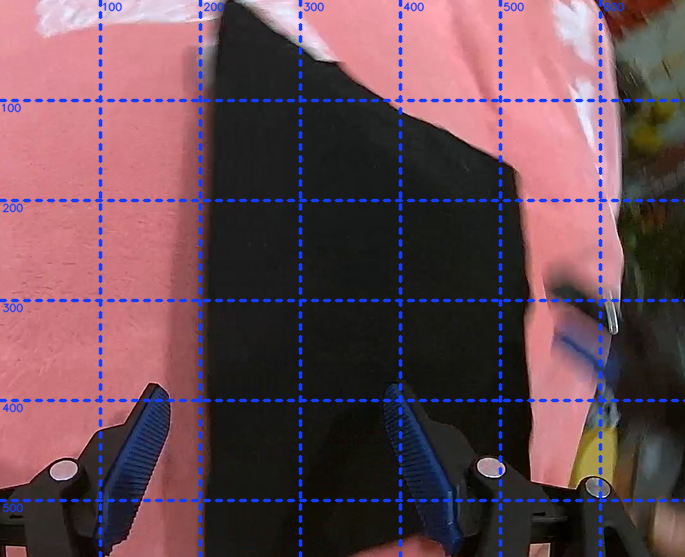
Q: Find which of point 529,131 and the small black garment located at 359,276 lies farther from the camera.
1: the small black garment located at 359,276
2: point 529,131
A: 2
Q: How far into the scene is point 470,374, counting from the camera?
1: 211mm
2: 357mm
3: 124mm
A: 1
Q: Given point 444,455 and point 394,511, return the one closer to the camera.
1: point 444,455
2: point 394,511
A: 1
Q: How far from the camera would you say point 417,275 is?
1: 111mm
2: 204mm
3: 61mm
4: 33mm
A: 2
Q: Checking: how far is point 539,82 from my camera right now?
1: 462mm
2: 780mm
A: 1
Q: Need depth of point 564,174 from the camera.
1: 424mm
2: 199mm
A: 1
